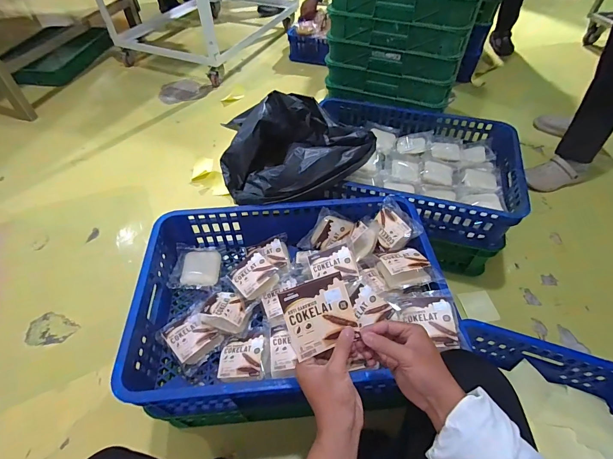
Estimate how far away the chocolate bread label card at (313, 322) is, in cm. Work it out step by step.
Edges: (306, 281), (329, 350)
Actual span ≈ 9.4 cm
Apparent span = √((329 − 306)² + (350 − 281)²) = 73 px
Focal length ≈ 330 px
Depth = focal length × actual span / apparent span = 330 × 9.4 / 73 = 42.5 cm
